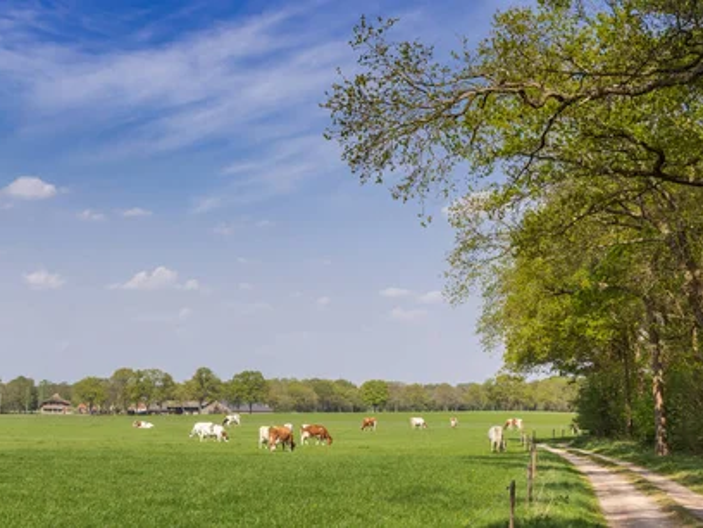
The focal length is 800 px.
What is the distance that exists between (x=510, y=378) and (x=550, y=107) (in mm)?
48622

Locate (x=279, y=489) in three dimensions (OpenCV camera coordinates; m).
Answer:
(-2.74, 8.62, 30.88)

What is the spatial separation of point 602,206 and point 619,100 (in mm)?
5529

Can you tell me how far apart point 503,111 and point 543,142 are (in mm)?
2488

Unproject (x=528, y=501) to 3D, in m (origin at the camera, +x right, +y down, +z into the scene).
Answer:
(4.96, 6.66, 22.53)

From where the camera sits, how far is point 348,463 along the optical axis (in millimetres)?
45728

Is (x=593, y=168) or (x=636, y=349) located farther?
(x=636, y=349)

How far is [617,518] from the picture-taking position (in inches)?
842

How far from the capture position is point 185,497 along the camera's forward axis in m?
27.7

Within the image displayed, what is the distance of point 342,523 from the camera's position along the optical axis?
69.7 feet

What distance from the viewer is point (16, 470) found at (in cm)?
3935

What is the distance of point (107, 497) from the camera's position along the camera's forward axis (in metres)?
27.9

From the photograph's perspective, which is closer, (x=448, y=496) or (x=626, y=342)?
(x=448, y=496)

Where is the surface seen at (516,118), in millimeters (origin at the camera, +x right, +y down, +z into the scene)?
(4575, -4047, 22284)

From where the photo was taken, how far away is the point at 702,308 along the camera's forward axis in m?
35.2

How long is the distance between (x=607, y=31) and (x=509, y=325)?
45372mm

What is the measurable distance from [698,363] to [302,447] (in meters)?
38.3

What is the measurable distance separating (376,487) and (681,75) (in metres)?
20.2

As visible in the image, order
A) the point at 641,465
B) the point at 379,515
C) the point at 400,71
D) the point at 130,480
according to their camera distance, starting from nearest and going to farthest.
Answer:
the point at 400,71
the point at 379,515
the point at 130,480
the point at 641,465

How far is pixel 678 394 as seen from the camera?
48851 millimetres

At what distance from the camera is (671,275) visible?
36194 mm

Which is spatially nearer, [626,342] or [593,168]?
[593,168]

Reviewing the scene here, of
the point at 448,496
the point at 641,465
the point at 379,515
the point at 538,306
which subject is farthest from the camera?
the point at 538,306
